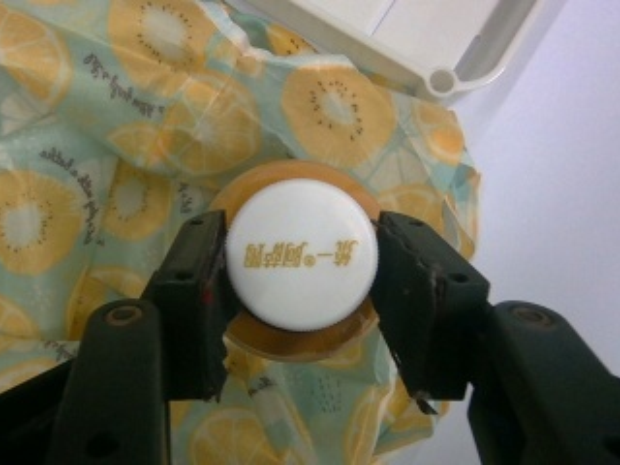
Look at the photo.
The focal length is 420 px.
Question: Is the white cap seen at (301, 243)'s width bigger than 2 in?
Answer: No

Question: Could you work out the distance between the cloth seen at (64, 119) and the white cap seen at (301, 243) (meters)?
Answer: About 0.132 m

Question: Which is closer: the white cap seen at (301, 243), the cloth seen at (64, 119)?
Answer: The white cap

